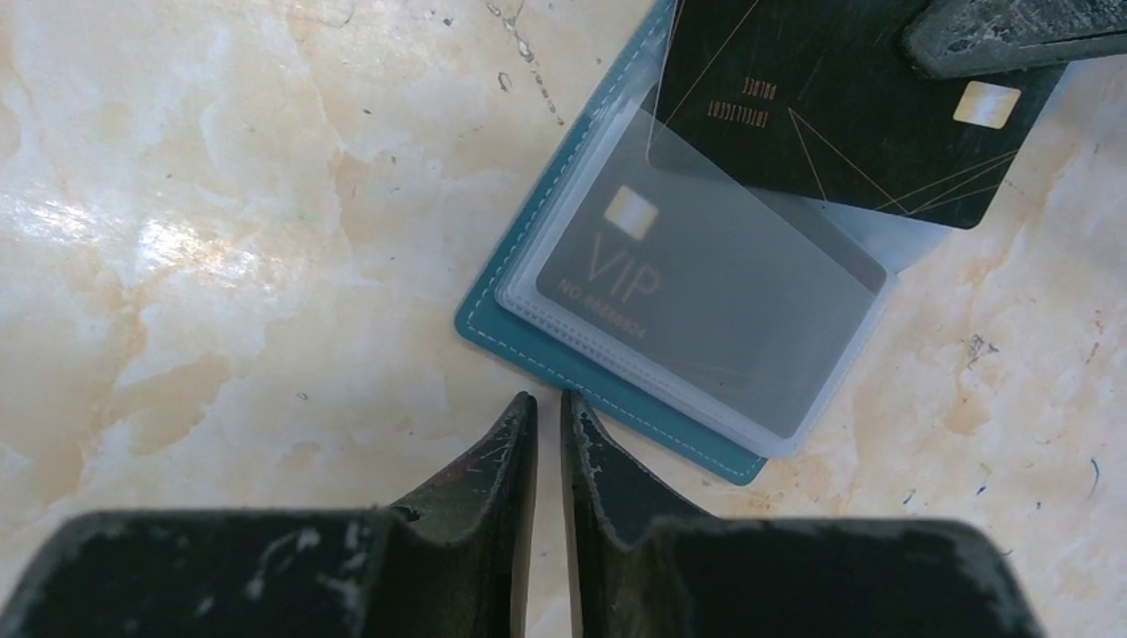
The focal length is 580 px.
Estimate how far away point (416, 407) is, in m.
0.144
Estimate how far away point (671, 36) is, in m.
0.120
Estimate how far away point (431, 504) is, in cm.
7.7
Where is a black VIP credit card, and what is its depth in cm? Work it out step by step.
Location: (796, 99)
Edges: (667, 59), (1028, 130)
Apparent span = sqrt((1028 - 667)^2 + (130 - 59)^2) = 368 px
True span: about 8.3 cm
Depth = focal length * true span / apparent span = 580 * 8.3 / 368 = 13.1 cm
